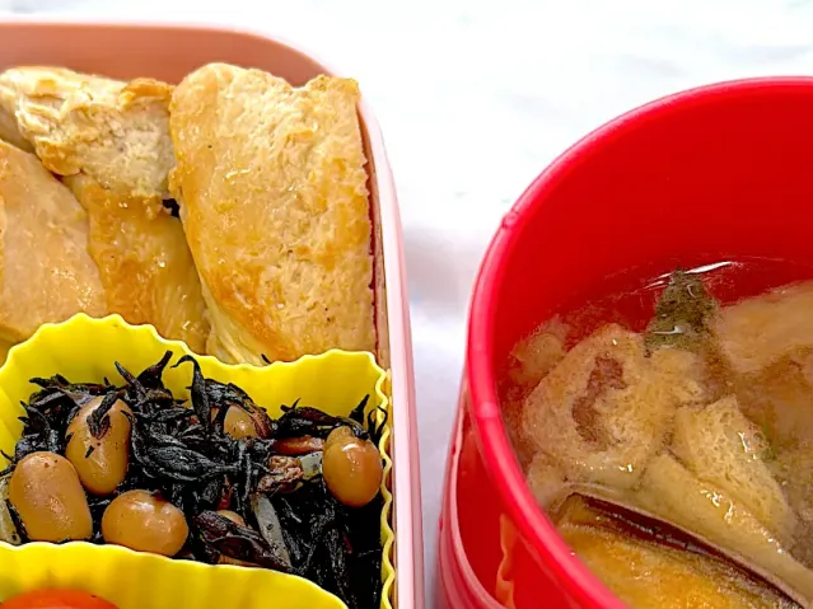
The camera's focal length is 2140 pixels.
Q: I'd like the real length of the hijiki seaweed salad at (202, 479), please. I need it in centimetres. Roughly is fine. Format: JSON
A: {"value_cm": 4}
Q: I'd like the distance from the camera to the yellow silicone cup. I need it in centimetres. Roughly is fine. Format: JSON
A: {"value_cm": 25}
Q: What's the camera depth reading for the hijiki seaweed salad at (202, 479) (centimetres)? Roughly is fine. Format: JSON
A: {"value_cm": 26}
